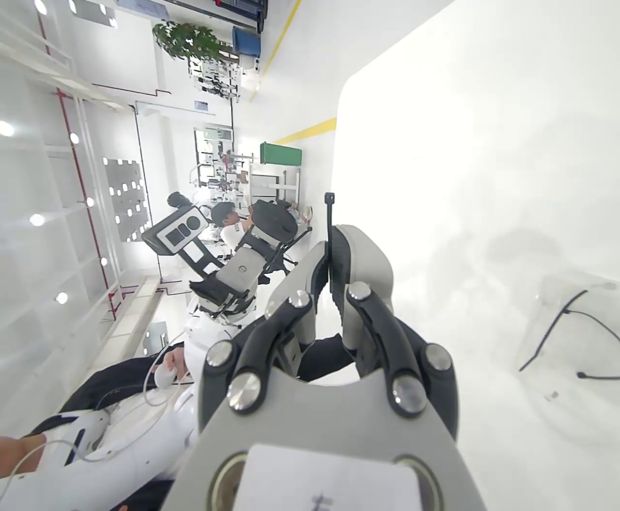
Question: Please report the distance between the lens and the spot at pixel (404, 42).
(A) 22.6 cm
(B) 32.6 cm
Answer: (B) 32.6 cm

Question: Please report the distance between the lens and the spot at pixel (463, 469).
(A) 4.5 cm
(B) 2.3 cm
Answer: (A) 4.5 cm

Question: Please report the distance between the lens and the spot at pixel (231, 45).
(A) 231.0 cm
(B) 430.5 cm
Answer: (B) 430.5 cm

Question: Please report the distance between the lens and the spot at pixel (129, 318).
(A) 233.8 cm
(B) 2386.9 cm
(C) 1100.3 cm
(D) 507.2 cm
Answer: (D) 507.2 cm

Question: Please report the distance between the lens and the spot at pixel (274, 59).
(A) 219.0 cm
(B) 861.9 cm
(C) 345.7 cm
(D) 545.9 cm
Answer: (C) 345.7 cm

